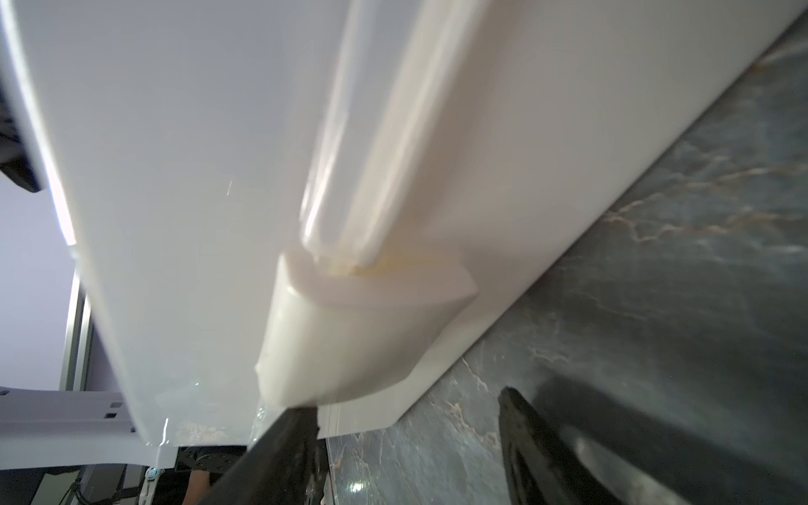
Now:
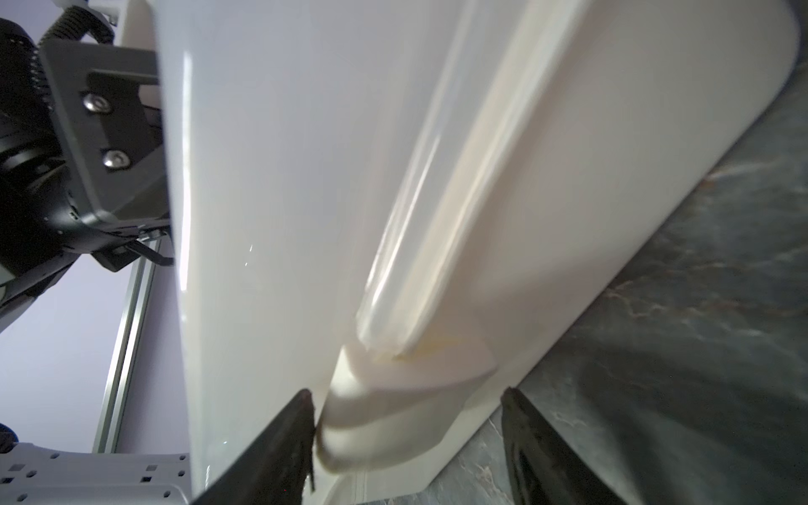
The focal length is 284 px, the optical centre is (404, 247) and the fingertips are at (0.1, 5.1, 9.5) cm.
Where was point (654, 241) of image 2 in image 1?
[674, 151]
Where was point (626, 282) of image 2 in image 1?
[633, 203]
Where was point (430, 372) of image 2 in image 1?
[397, 294]
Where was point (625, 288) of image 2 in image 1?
[632, 209]
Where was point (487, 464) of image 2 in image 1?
[456, 401]
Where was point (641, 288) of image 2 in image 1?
[651, 208]
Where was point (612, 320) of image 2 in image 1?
[610, 247]
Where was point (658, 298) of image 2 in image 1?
[672, 218]
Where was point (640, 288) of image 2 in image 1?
[650, 208]
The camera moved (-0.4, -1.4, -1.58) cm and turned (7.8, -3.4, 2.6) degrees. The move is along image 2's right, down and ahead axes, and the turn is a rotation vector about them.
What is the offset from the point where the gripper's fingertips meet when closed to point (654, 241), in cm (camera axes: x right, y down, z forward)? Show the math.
In image 1: (674, 151)
Lens distortion: small
Corrected for the turn = (674, 151) rotated by (-7.8, 3.4, -2.6) degrees = (692, 176)
Parallax in y = 176 - 241 = -65 px
Pixels from centre = 176 - 247 = -71 px
Depth = (focal length * move down - pixels from centre * move ahead) / parallax = (284 * (-1.4) - (-71) * (-1.58)) / (-65) = (-397.6 - 112.18) / (-65) = -509.78 / (-65) = 7.8 cm
Right of the camera = (x - centre x) * depth / focal length = (654 - 404) * 7.8 / 284 = 6.9 cm
Down from the camera = (y - centre y) * depth / focal length = (241 - 247) * 7.8 / 284 = -0.2 cm
Offset = (right, down, depth) - fingertips = (6.9, -0.2, 7.8) - (0.1, 5.1, 9.5) = (6.8, -5.3, -1.7) cm
Is that point where the fingertips would close? no
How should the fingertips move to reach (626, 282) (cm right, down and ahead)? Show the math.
In image 1: (633, 203)
Lens distortion: small
Corrected for the turn = (633, 203) rotated by (-7.8, 3.4, -2.6) degrees = (657, 230)
Parallax in y = 230 - 282 = -52 px
Pixels from centre = 230 - 247 = -17 px
Depth = (focal length * move down - pixels from centre * move ahead) / parallax = (284 * (-1.4) - (-17) * (-1.58)) / (-52) = (-397.6 - 26.86) / (-52) = -424.46 / (-52) = 8.2 cm
Right of the camera = (x - centre x) * depth / focal length = (626 - 404) * 8.2 / 284 = 6.4 cm
Down from the camera = (y - centre y) * depth / focal length = (282 - 247) * 8.2 / 284 = 1.0 cm
Offset = (right, down, depth) - fingertips = (6.4, 1.0, 8.2) - (0.1, 5.1, 9.5) = (6.3, -4.1, -1.3) cm
Is that point where the fingertips would close? no
